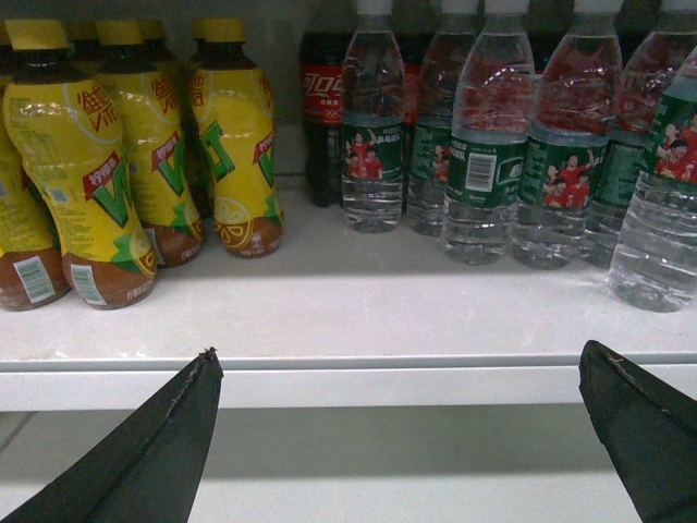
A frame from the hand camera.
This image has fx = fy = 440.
Let me check the distance from point <573, 281> to point <358, 384>. (in centimeters) Number only. Answer: 21.8
closer one? point <463, 183> / point <320, 113> Answer: point <463, 183>
Give the pixel coordinates of any lemon tea bottles. Answer: <82, 174>
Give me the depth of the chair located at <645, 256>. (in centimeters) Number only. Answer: not visible
